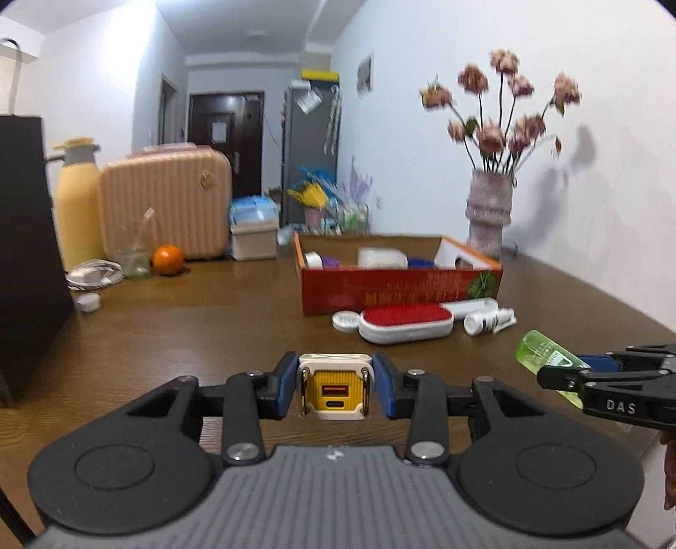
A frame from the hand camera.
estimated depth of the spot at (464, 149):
46.5 inches
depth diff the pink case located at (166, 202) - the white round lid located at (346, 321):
6.2 inches
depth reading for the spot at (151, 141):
104.7 inches
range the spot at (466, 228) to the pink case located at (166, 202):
43.9 inches
